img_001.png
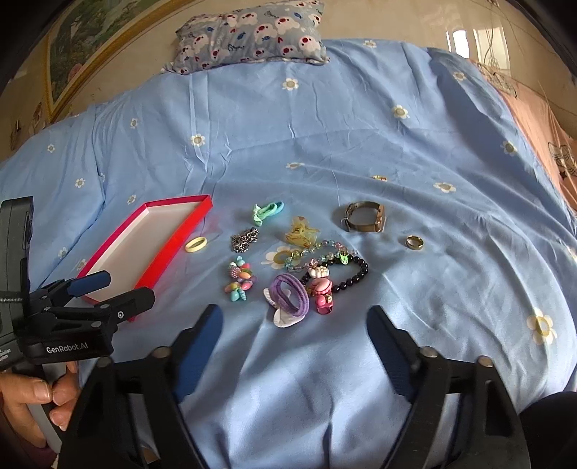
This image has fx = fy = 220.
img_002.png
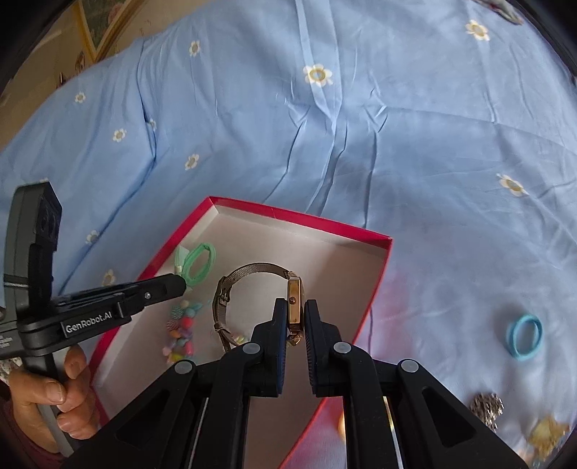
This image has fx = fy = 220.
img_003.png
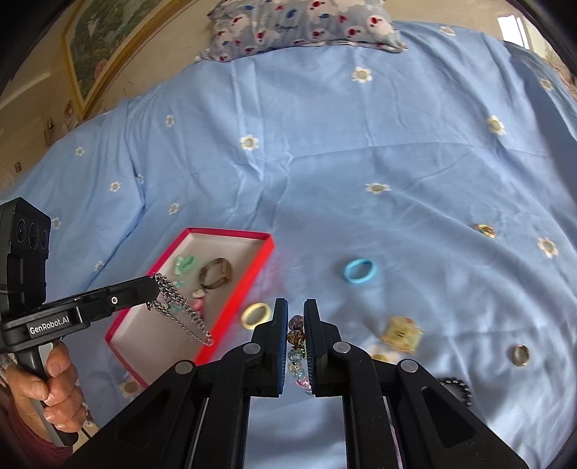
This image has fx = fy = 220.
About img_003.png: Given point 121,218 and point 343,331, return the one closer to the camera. Looks like point 343,331.
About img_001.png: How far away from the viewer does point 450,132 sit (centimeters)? Around 42.3 cm.
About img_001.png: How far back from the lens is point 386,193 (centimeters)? That's 32.4 cm.
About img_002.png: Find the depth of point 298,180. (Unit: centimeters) Somewhere near 30.3 cm.
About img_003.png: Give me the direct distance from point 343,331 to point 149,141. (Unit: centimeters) About 84.0 cm apart.
